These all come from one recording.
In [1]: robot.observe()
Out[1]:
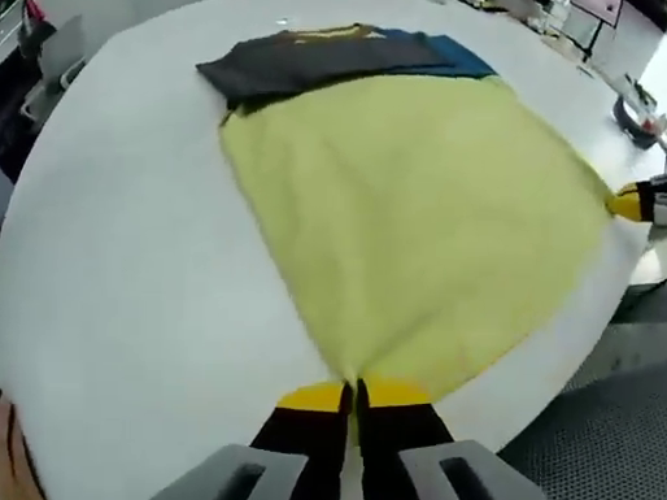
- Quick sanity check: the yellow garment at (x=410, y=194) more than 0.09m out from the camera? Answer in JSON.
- {"result": true}
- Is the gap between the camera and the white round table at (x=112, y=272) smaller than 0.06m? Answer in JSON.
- {"result": false}
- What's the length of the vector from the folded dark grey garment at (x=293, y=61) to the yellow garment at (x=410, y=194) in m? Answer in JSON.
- {"result_m": 0.206}
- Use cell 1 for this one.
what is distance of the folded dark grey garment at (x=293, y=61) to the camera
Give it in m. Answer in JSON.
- {"result_m": 0.244}
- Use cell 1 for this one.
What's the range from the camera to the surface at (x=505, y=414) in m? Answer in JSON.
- {"result_m": 0.110}
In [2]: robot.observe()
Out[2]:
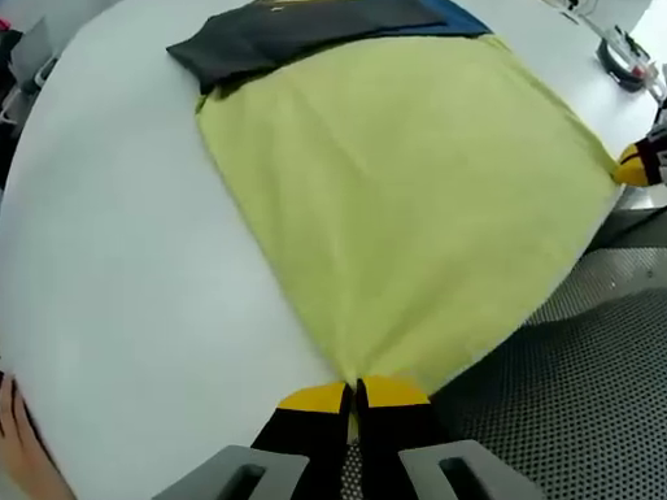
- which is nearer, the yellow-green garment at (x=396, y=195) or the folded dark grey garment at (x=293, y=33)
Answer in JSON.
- {"result": "yellow-green garment"}
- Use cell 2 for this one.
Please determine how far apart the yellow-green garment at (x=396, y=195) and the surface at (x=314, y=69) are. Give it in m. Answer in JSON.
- {"result_m": 0.126}
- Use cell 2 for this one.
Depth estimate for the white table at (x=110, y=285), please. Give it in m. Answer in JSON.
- {"result_m": 0.131}
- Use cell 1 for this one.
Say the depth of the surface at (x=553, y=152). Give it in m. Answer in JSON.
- {"result_m": 0.216}
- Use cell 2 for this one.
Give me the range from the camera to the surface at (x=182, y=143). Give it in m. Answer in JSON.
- {"result_m": 0.163}
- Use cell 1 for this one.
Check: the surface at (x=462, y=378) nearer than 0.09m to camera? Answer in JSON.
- {"result": false}
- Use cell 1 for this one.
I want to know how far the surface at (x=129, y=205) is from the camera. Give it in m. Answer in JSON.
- {"result_m": 0.161}
